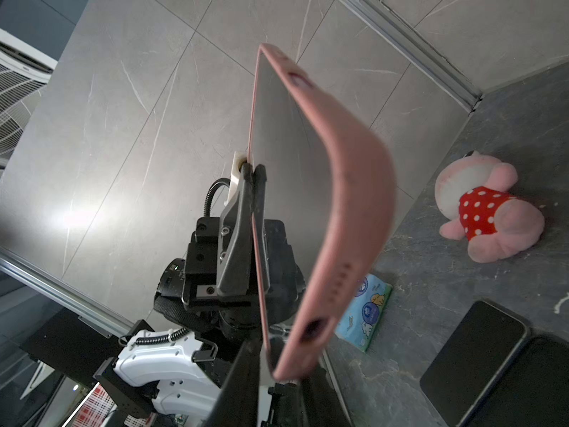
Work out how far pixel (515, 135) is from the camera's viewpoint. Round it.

about 45 cm

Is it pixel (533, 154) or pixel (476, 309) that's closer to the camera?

pixel (476, 309)

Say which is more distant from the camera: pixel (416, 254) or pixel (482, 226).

pixel (416, 254)

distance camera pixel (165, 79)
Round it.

about 61 cm

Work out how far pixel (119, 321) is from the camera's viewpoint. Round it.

about 66 cm

